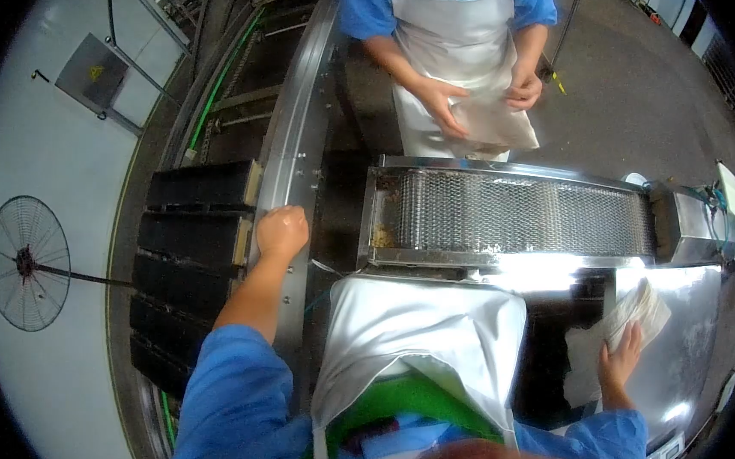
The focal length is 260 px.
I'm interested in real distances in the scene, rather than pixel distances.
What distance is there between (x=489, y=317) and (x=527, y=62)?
56.9 centimetres

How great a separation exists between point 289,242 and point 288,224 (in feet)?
0.099

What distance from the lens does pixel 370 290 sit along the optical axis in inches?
23.92

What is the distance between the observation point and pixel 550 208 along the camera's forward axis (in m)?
0.429

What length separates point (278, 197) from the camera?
0.480 meters

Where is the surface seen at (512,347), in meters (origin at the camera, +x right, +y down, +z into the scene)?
(0.318, 0.260, 0.470)

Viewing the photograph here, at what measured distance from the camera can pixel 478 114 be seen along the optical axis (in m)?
0.495

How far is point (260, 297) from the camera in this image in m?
0.343

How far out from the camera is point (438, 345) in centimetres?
49.3

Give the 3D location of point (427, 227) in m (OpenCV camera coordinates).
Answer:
(0.111, -0.003, 0.475)

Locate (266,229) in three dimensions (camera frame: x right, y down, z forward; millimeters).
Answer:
(-163, 0, 403)

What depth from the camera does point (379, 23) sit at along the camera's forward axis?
0.454 metres

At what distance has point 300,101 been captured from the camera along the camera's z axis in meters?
0.526

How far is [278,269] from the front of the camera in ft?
1.279
